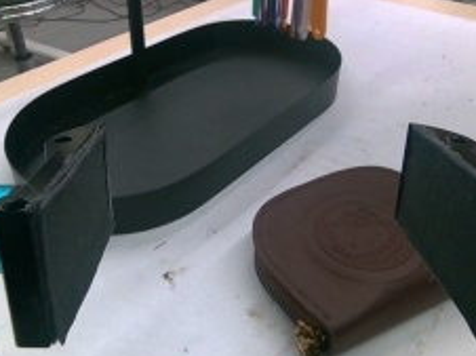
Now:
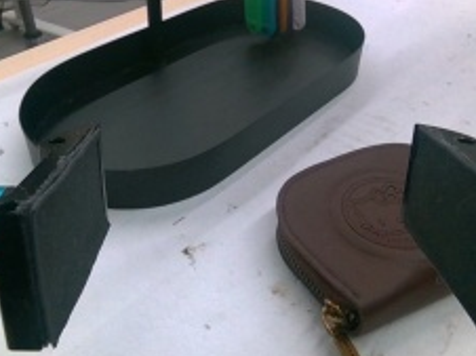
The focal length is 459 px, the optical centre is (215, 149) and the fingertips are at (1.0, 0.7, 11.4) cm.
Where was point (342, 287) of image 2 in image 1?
[314, 309]
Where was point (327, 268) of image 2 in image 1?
[300, 291]
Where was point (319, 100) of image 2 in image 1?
[298, 122]
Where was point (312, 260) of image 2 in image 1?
[286, 283]
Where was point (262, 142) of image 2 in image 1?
[242, 165]
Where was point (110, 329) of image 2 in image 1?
[91, 354]
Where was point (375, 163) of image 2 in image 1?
[349, 186]
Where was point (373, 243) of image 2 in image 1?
[344, 265]
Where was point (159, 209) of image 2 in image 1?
[141, 234]
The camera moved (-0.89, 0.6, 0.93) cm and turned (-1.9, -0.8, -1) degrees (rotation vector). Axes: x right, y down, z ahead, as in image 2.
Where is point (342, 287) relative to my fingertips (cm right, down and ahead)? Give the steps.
Match in image 1: (314, 309)
Lens distortion: small
With the camera's turn undone = (314, 309) rotated by (1.9, 0.8, 1) degrees = (317, 294)
Shift in x = 317 - 342 = -25 px
Pixels from centre = 317 - 215 = 102 px
Depth = (focal length · move right - pixels from centre · move ahead) / shift = (459 · (-0.89) - 102 · 0.93) / (-25) = (-408.51 - 94.86) / (-25) = -503.37 / (-25) = 20.1 cm
Right of the camera = (x - centre x) · depth / focal length = (342 - 215) · 20.1 / 459 = 5.6 cm
Down from the camera = (y - centre y) · depth / focal length = (287 - 149) · 20.1 / 459 = 6.0 cm
Offset = (right, down, depth) - fingertips = (5.6, 6.0, 20.1) - (1.0, 0.7, 11.4) = (4.6, 5.3, 8.7) cm
If I closed now, would that point be between the fingertips? no
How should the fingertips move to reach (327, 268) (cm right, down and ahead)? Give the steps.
Match in image 1: (300, 291)
Lens distortion: small
With the camera's turn undone = (300, 291) rotated by (1.9, 0.8, 1) degrees = (303, 276)
Shift in x = 303 - 327 = -24 px
Pixels from centre = 303 - 215 = 88 px
Depth = (focal length · move right - pixels from centre · move ahead) / shift = (459 · (-0.89) - 88 · 0.93) / (-24) = (-408.51 - 81.84) / (-24) = -490.35 / (-24) = 20.4 cm
Right of the camera = (x - centre x) · depth / focal length = (327 - 215) · 20.4 / 459 = 5.0 cm
Down from the camera = (y - centre y) · depth / focal length = (268 - 149) · 20.4 / 459 = 5.3 cm
Offset = (right, down, depth) - fingertips = (5.0, 5.3, 20.4) - (1.0, 0.7, 11.4) = (4.0, 4.6, 9.0) cm
If I closed now, would that point be between the fingertips? no
